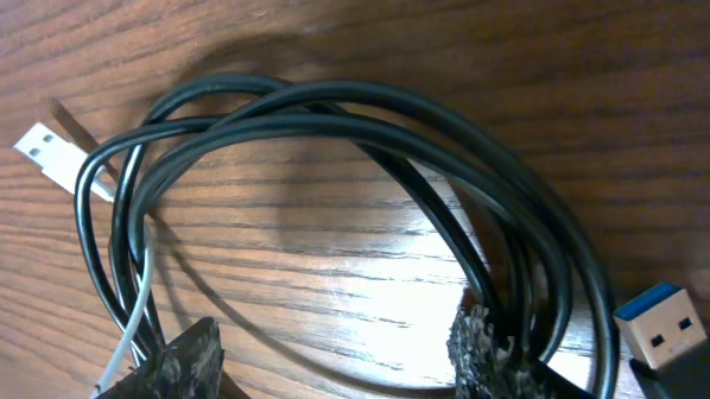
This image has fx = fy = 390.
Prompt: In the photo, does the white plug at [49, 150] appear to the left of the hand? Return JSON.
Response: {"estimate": true}

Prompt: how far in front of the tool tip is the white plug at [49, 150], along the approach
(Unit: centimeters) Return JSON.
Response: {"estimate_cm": 6.4}

